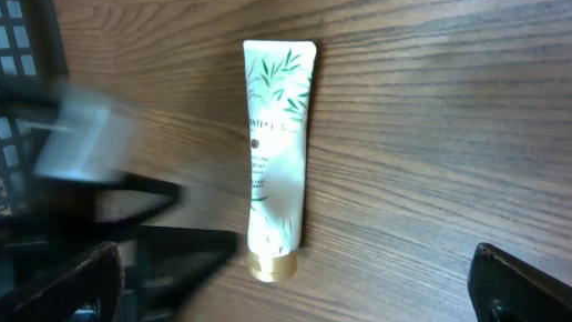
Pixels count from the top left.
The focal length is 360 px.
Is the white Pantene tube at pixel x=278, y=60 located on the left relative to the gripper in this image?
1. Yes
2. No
1
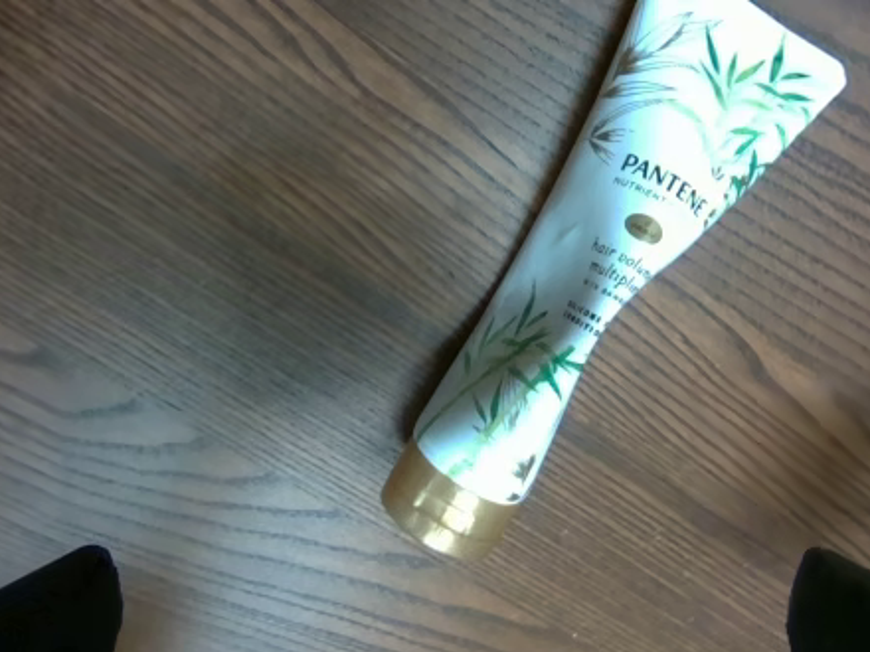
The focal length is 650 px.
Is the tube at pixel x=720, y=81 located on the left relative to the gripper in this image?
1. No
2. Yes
1
